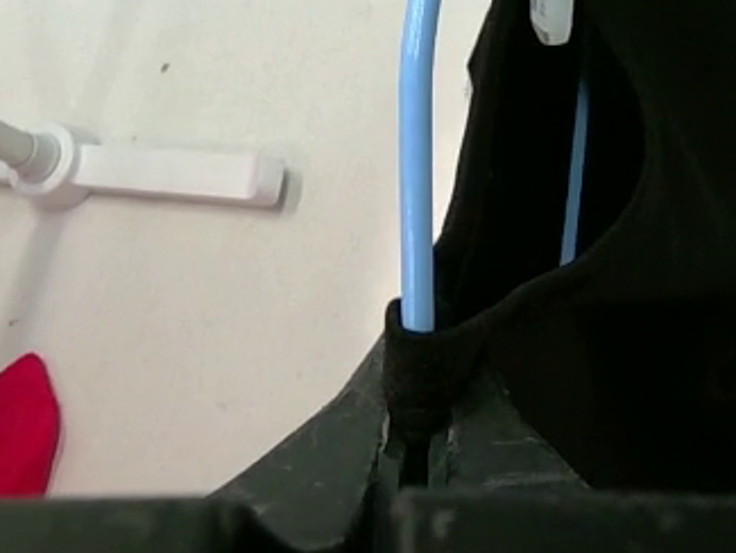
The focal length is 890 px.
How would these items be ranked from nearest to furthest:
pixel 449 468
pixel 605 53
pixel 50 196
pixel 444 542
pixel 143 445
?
pixel 444 542, pixel 449 468, pixel 605 53, pixel 143 445, pixel 50 196

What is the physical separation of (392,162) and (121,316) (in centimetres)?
20.7

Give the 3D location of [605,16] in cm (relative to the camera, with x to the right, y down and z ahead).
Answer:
(5.3, -5.8, 19.4)

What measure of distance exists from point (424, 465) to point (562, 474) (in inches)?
0.60

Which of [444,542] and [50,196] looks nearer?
[444,542]

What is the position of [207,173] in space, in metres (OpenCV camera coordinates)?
(-0.102, -0.067, 0.589)

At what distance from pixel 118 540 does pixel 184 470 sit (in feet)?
1.79

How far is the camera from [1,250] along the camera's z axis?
66.1 centimetres

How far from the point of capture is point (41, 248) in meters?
0.65

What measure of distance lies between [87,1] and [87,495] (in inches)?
14.53

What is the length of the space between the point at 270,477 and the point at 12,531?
54 mm

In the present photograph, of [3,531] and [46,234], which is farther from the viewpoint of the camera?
[46,234]

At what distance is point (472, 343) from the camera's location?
119 mm

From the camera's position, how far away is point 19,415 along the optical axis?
0.60 m

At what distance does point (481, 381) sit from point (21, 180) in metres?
0.58

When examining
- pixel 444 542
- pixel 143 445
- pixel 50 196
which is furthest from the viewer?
pixel 50 196

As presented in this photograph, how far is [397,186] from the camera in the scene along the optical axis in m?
0.56

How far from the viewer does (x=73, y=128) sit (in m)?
0.67

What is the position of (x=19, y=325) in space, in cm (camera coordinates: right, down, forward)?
(-23.6, 3.3, 63.7)

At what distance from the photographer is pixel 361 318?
0.54 meters

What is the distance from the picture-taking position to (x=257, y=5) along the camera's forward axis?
63.8 centimetres

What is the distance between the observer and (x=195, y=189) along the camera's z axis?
590 millimetres

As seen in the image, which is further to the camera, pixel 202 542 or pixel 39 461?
pixel 39 461
